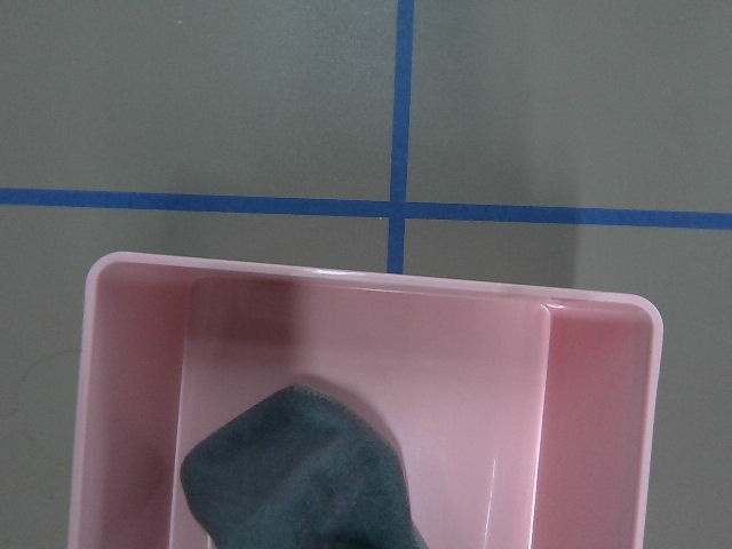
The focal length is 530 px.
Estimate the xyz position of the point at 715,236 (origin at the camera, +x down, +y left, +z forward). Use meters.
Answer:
(-0.023, -0.217, 0.329)

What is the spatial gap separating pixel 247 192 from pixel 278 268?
119 mm

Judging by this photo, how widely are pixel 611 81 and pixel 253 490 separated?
324 millimetres

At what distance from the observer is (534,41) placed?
326mm

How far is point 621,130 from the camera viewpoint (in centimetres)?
32.7

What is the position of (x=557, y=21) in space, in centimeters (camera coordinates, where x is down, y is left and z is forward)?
(-15.5, -11.7, 32.5)

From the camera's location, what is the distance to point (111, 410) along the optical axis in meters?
0.24

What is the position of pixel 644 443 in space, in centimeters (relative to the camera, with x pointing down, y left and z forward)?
(7.3, -11.9, 22.7)

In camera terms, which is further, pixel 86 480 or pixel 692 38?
pixel 692 38

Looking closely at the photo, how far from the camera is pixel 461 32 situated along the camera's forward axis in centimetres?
32.5

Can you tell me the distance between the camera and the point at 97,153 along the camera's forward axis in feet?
1.07

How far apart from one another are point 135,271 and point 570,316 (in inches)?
9.23

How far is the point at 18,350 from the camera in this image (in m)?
0.33

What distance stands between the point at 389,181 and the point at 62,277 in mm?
211

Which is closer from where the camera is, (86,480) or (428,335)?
(86,480)

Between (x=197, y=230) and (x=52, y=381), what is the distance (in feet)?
0.43

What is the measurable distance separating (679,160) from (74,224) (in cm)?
37.7

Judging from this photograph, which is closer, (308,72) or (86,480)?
(86,480)

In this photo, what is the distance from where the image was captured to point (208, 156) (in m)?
0.33

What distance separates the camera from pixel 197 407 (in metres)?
0.33

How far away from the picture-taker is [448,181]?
1.074 ft
